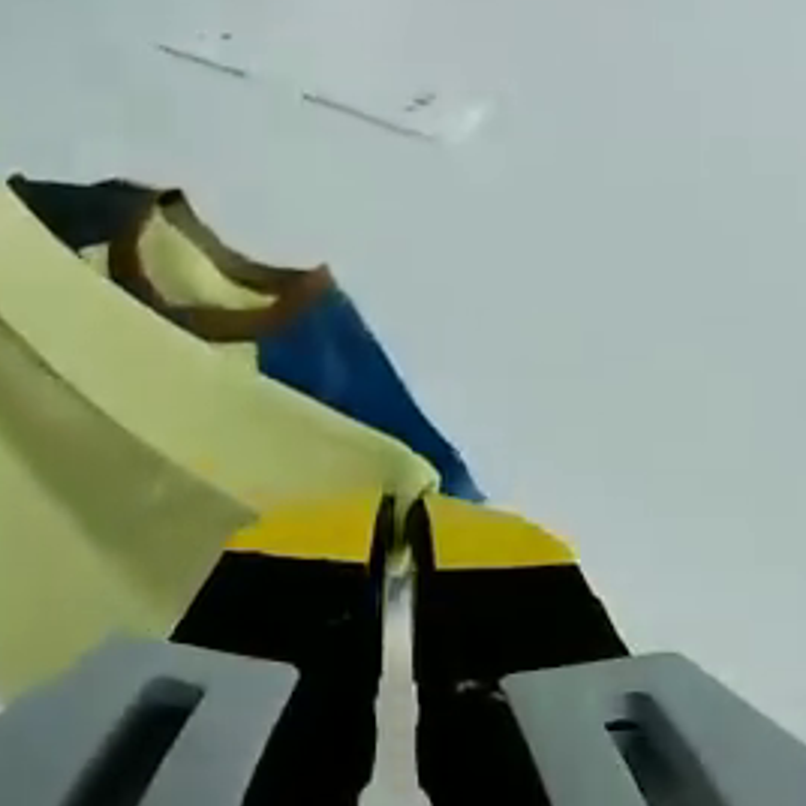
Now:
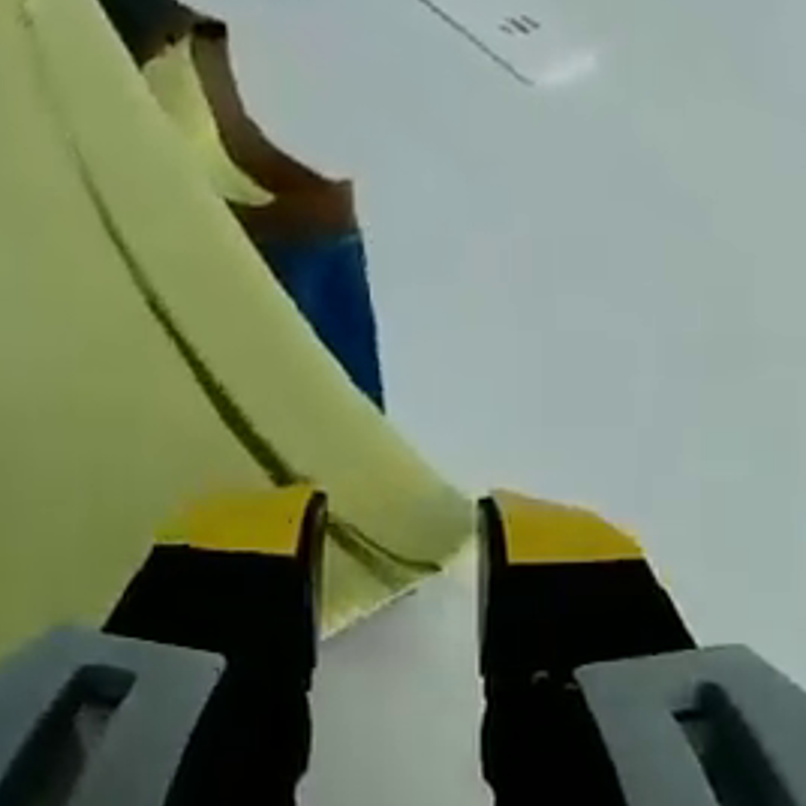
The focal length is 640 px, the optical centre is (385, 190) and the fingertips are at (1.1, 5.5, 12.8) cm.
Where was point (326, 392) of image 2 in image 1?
[334, 437]
